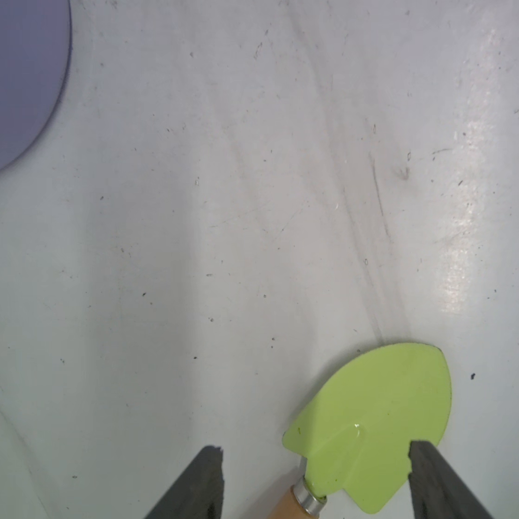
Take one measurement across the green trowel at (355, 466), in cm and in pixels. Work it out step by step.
Physical size ≈ 7.4 cm
Edge pixels: (297, 416), (391, 496)
Size in the image = sqrt((391 - 297)^2 + (496 - 416)^2) = 123 px
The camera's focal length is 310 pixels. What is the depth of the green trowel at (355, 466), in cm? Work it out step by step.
Distance = focal length * physical size / size in the image = 310 * 7.4 / 123 = 18.7 cm
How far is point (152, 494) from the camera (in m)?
0.196
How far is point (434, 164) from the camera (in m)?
0.154
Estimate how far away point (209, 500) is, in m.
0.081
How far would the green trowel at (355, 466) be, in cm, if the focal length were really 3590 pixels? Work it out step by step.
Distance = focal length * physical size / size in the image = 3590 * 7.4 / 123 = 216.0 cm
